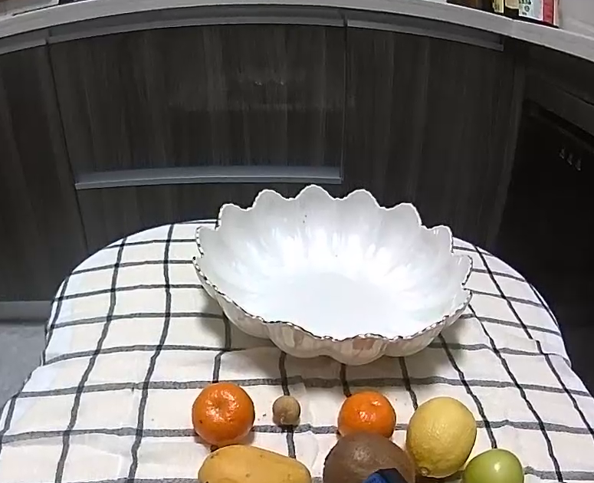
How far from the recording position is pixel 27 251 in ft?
3.397

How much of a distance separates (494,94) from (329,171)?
428 millimetres

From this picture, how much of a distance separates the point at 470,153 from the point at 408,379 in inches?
29.72

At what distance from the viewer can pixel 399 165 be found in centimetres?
103.1

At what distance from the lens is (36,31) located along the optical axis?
79.7cm

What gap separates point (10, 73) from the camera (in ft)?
2.712

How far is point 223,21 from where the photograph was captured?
0.852 m

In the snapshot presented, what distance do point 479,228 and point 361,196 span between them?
0.644m

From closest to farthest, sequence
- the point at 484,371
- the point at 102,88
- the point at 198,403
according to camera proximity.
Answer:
the point at 198,403 < the point at 484,371 < the point at 102,88

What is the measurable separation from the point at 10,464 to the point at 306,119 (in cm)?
84.2

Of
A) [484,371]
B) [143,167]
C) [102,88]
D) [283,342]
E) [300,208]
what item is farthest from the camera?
[143,167]

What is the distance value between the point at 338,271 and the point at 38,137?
2.438 feet

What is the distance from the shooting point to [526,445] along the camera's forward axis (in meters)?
0.351

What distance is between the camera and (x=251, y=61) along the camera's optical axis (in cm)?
90.0

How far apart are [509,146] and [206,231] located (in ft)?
2.657

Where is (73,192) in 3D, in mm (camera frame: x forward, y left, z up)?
(980, 493, 126)

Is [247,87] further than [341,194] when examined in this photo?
No

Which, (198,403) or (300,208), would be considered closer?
(198,403)

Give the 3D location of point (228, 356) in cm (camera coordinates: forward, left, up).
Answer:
(41.9, 6.2, -10.5)

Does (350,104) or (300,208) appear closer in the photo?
(300,208)

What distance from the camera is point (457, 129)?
0.997 metres

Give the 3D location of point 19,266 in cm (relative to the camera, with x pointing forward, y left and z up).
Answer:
(105.3, 69.9, -4.4)

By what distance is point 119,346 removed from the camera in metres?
0.419
